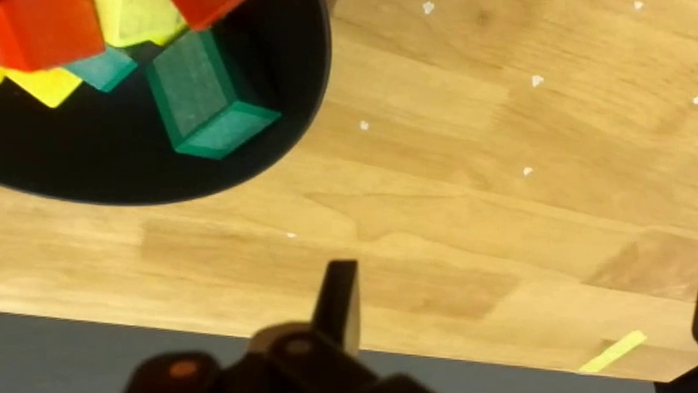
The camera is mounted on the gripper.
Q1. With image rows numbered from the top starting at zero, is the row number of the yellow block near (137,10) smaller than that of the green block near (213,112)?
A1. Yes

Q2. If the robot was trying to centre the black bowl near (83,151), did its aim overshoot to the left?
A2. No

